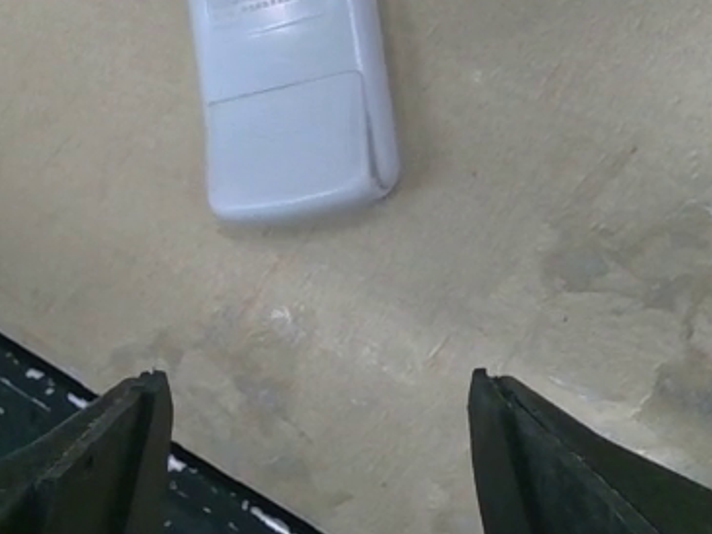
- What's the length of the vector from pixel (262, 267) to pixel (574, 390), in cm? Answer in JSON.
- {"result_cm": 9.7}
- Give the 3D distance separating pixel (108, 332) and pixel (311, 227). In cm, please. Answer in JSON.
- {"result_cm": 8.4}
- I'd like the distance from the camera to pixel (402, 267). In cm, please. Answer in JSON.
- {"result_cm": 24.0}
- Camera-to-pixel (574, 390) range, in cm? Answer in JSON.
- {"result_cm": 22.5}
- In this image, is pixel (108, 332) over 60 centimeters away from the camera? Answer in JSON.
- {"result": false}
